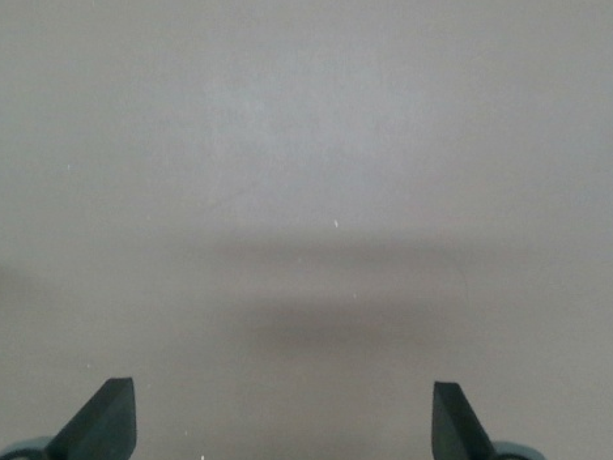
> Can you tell how far the spot at pixel (x=516, y=312) is from the camera (centimetres)? Number only.
54.6
> Can you tell how far the spot at pixel (x=255, y=149) is from the camera (centimetres)? Number only.
52.9
> Can you tell how far the spot at pixel (x=548, y=340) is from the camera (centimetres)? Number only.
54.9
> Can you tell how far the spot at pixel (x=370, y=417) is from the camera (centimetres)? Number only.
56.3
> Can you tell how far the spot at pixel (x=320, y=299) is from the camera (centimetres)? Number only.
54.8
> Can you tell how far the spot at pixel (x=405, y=86) is from the camera (centimetres)? Number only.
51.9
> What is the depth value of the spot at pixel (x=537, y=246) (centimetres)? Number only.
53.7
> Not the pixel distance, the real one: how far is the spot at pixel (x=255, y=149) from the spot at pixel (x=548, y=340) (centimetres)? Number only.
37.9
